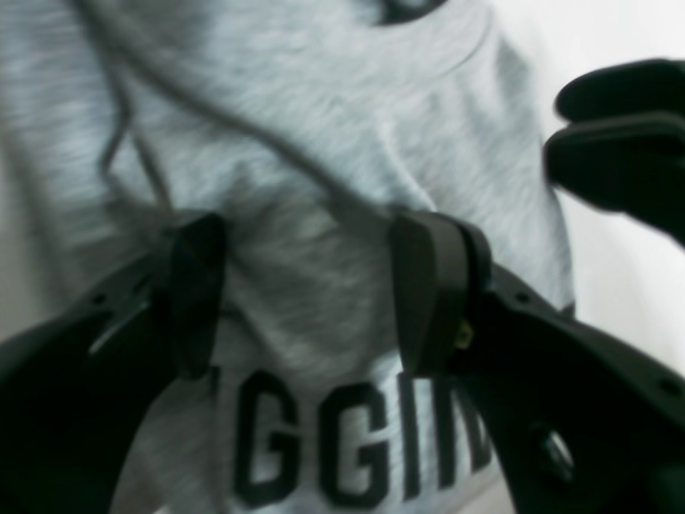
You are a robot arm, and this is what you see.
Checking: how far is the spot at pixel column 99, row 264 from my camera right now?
4.0 inches
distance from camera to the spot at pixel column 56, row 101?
4.0 inches
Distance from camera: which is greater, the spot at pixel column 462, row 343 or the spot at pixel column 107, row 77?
the spot at pixel column 107, row 77
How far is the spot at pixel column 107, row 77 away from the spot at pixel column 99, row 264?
2.1 inches
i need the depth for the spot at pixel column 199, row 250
3.7 inches
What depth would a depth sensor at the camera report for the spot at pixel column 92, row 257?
3.9 inches
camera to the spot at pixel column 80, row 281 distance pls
3.9 inches
